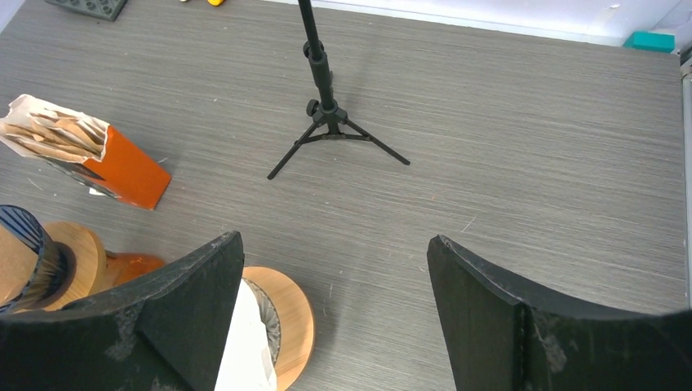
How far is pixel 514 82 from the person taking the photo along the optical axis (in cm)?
49.8

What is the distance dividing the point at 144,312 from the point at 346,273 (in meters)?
0.361

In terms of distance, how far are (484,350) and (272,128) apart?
0.463 meters

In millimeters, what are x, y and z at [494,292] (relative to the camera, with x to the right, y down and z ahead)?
(37, 23, 85)

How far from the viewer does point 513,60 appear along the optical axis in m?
0.511

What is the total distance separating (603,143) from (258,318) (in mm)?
476

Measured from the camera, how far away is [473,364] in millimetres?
99

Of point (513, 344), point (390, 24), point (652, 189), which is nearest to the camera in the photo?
point (513, 344)

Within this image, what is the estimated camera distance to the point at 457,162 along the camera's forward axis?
18.25 inches

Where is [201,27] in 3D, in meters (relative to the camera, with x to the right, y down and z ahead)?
(-0.240, -0.295, 0.598)

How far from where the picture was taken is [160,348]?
0.081 m

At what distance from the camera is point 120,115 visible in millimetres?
547

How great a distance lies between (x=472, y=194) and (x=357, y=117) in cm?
18.9

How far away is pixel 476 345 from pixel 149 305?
0.275 feet

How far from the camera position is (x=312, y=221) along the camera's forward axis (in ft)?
1.492

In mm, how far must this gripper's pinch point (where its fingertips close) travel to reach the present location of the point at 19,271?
251

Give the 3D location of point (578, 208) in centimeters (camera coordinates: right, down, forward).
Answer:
(28.9, 1.1, 42.6)

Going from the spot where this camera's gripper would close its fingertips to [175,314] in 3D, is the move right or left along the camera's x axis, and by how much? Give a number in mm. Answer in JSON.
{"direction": "left", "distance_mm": 39}

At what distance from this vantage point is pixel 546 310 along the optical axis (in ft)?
0.222

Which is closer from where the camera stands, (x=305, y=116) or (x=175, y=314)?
(x=175, y=314)

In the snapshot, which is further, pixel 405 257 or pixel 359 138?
pixel 359 138

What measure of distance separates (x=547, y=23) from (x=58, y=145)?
66.8 centimetres

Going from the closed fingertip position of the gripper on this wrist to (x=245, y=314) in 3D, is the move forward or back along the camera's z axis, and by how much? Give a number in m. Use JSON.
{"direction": "forward", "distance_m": 0.093}

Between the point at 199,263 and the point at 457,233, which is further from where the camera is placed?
the point at 457,233

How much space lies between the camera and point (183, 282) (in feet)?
0.306

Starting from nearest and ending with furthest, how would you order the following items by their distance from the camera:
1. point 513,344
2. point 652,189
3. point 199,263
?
1. point 513,344
2. point 199,263
3. point 652,189

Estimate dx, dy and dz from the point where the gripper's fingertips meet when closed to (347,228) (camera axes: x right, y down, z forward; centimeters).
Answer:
(1.0, 1.8, 29.8)
